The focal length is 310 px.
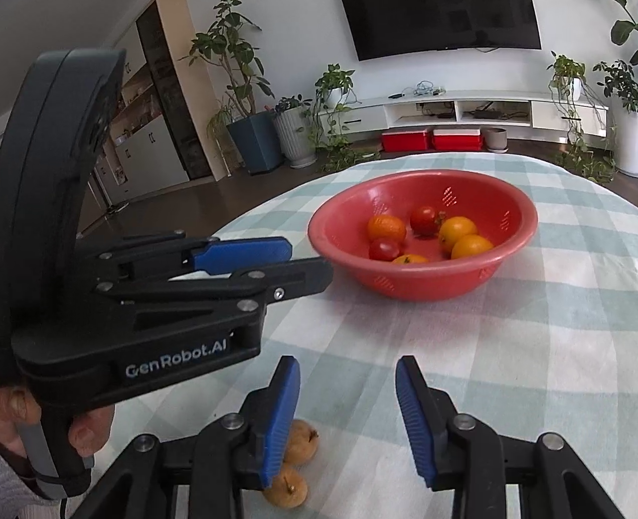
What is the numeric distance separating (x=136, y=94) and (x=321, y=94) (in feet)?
8.986

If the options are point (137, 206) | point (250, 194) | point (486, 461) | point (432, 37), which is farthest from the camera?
point (137, 206)

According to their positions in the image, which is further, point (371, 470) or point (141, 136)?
point (141, 136)

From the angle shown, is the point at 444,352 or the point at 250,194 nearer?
the point at 444,352

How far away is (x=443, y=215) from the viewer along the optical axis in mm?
297

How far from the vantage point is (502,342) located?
0.177 meters

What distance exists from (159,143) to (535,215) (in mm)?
3954

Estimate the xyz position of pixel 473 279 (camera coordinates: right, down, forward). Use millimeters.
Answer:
(110, 13, 200)

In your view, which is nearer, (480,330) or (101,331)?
(101,331)

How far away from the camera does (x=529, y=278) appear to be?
215 mm

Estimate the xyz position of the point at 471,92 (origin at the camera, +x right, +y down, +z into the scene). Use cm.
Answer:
(100.4, -118.4, 170.3)

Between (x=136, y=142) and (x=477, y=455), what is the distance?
4551 millimetres

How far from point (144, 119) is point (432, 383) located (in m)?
4.352

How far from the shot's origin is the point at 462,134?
5.970 feet

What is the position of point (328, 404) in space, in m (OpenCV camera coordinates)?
(0.005, 0.093, 0.183)

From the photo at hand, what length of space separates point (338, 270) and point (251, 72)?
2.596 metres

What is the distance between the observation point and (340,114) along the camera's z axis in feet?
6.703

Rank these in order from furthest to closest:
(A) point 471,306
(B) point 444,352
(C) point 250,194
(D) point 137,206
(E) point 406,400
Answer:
(D) point 137,206 → (C) point 250,194 → (A) point 471,306 → (B) point 444,352 → (E) point 406,400

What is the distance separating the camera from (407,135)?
2035 millimetres

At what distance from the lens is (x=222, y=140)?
2901 millimetres

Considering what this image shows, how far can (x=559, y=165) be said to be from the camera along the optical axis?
4.452ft

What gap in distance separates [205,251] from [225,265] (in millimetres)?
14

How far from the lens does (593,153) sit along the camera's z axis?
3.950 ft
